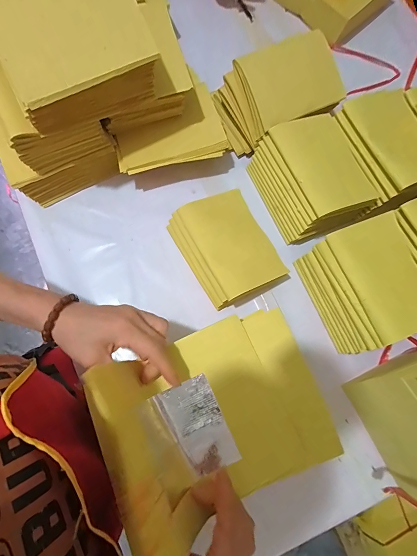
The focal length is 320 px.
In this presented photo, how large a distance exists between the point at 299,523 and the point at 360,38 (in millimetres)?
875

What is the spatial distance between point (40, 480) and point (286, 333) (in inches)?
10.00

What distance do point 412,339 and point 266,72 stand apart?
467mm

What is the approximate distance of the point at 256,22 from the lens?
673 mm

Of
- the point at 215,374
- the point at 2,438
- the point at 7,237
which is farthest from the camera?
the point at 7,237

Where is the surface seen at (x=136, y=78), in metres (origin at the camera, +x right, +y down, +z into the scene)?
(-0.088, -0.239, 0.377)

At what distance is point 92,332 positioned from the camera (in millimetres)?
276

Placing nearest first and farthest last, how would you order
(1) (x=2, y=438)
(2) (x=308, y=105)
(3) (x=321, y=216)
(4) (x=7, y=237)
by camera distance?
(1) (x=2, y=438) → (3) (x=321, y=216) → (2) (x=308, y=105) → (4) (x=7, y=237)

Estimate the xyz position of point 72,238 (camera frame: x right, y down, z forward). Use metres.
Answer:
(-0.228, -0.066, 0.513)

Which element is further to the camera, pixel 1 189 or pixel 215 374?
pixel 1 189

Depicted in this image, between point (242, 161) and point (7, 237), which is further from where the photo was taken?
point (7, 237)

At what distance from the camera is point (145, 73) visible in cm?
37.7

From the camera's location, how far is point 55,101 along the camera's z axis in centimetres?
34.2

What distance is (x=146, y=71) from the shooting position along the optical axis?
1.234ft

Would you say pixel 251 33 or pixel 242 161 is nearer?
pixel 242 161

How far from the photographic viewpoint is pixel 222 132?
50.3 centimetres

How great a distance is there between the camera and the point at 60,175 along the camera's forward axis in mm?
478

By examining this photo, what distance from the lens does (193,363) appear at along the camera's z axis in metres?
0.34

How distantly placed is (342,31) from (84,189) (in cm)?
56.8

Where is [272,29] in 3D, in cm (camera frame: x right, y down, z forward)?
(12.7, -50.9, 67.0)

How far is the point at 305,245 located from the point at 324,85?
0.25 meters

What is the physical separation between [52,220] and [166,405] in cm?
36.3

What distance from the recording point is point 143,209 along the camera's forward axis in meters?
0.54
